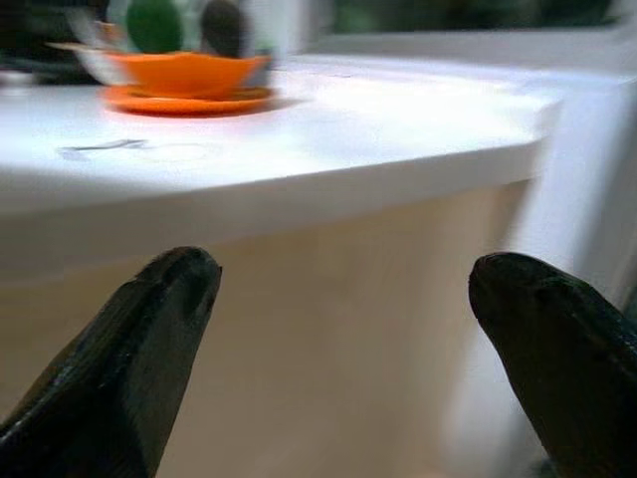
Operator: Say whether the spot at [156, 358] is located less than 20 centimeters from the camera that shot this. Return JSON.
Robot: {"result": true}
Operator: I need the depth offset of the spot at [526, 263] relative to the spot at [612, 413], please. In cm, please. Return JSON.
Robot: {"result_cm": 2.4}
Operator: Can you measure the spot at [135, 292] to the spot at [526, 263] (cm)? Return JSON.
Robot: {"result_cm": 8.0}
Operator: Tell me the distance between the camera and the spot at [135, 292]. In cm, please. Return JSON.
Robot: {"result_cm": 7.4}
